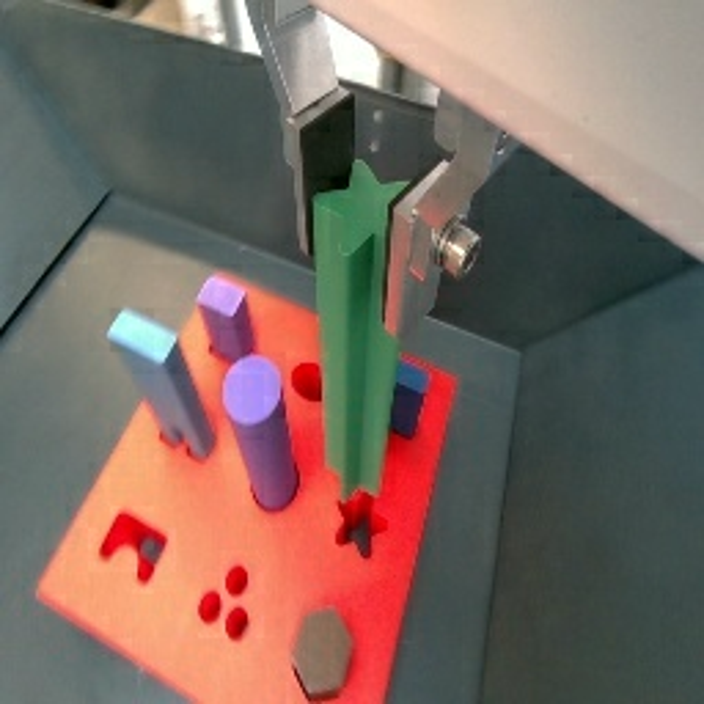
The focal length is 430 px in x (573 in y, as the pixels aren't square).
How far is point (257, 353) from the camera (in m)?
0.364
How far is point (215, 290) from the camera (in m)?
0.326
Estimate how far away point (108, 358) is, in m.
0.418
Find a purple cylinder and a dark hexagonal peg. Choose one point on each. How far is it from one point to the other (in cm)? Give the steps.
Purple cylinder: pixel (254, 400), depth: about 23.0 cm
Dark hexagonal peg: pixel (323, 644), depth: about 22.6 cm
Offset in the image plane: about 10.4 cm
Depth offset = 23.0 - 22.6 = 0.4 cm
Distance = sqrt(offset in the image plane^2 + depth offset^2) = sqrt(10.4^2 + 0.4^2) = 10.4 cm
